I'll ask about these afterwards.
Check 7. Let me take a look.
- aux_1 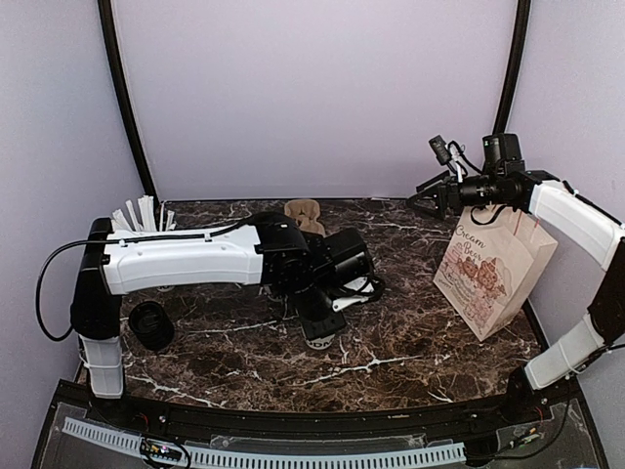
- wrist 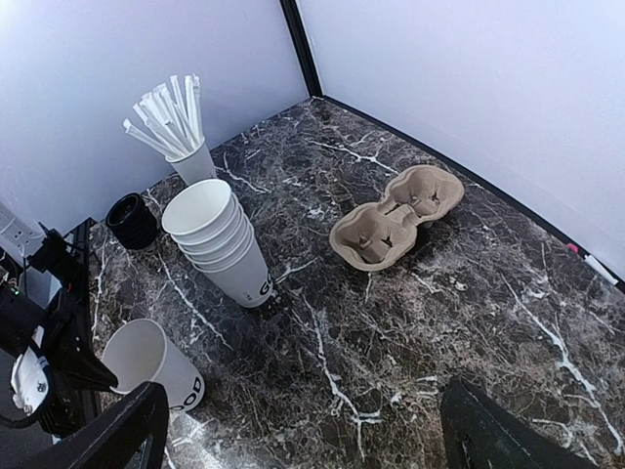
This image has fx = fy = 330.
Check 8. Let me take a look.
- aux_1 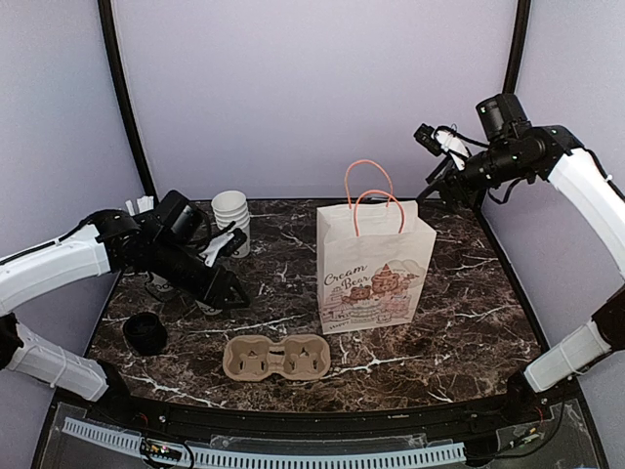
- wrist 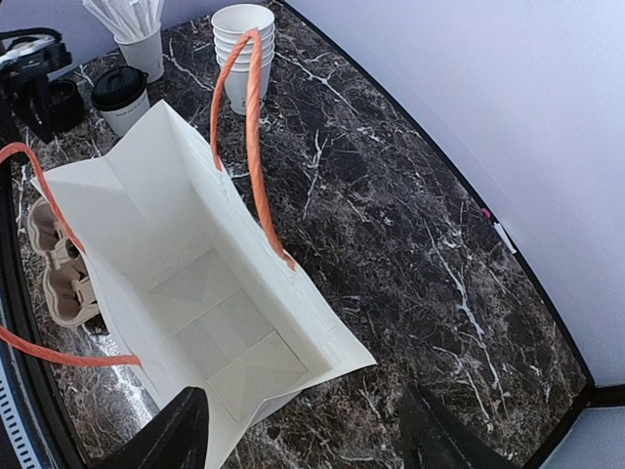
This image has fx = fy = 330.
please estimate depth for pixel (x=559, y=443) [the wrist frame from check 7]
Pixel (x=559, y=443) sits about 23.2 centimeters away.
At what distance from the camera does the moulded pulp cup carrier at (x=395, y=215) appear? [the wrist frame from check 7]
Somewhere near 45.0 centimeters.
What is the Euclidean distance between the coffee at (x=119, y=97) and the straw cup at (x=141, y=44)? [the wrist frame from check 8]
Roughly 16.0 centimeters in a straight line.
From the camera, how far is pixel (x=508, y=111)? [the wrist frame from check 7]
Approximately 40.0 centimeters.
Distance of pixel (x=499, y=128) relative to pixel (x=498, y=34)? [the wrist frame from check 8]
Estimated: 14.9 centimeters.
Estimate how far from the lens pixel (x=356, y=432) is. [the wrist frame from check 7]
Its depth is about 31.5 centimeters.
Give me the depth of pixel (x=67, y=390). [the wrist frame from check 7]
It's 18.9 centimeters away.
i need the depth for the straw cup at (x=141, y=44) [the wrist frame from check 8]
About 46.8 centimeters from the camera.
